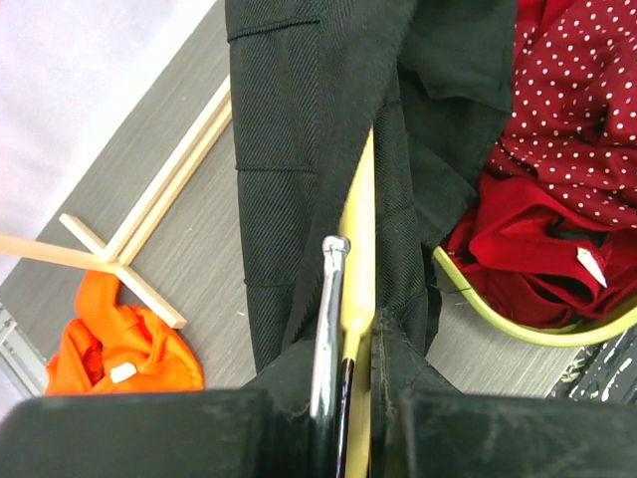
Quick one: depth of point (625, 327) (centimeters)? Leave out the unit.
26.7
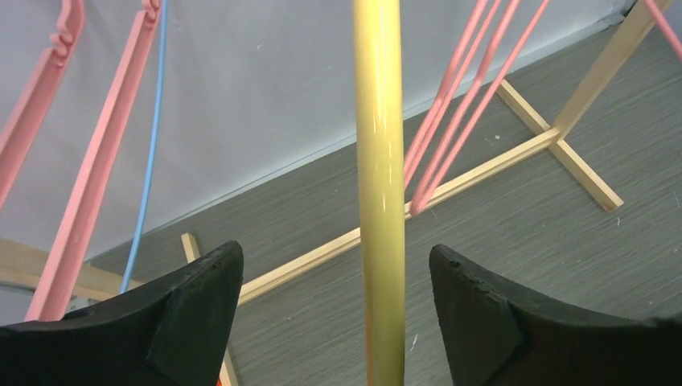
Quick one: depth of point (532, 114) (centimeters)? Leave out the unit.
56.8
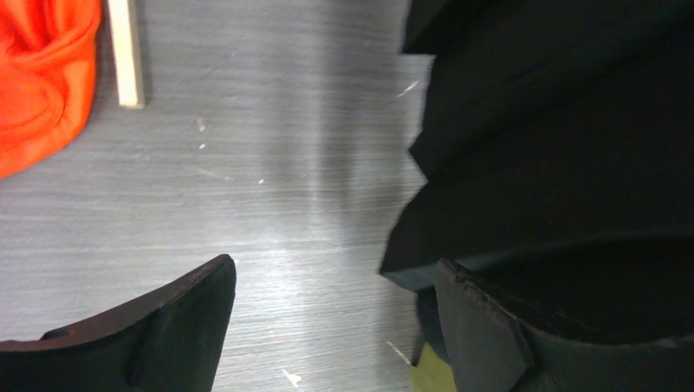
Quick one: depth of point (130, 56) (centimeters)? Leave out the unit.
26.6
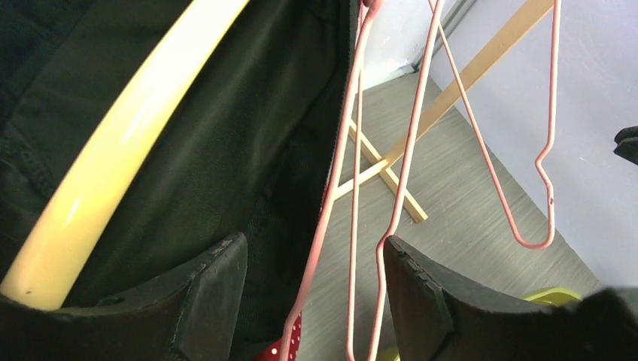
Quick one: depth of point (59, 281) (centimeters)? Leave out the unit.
8.3
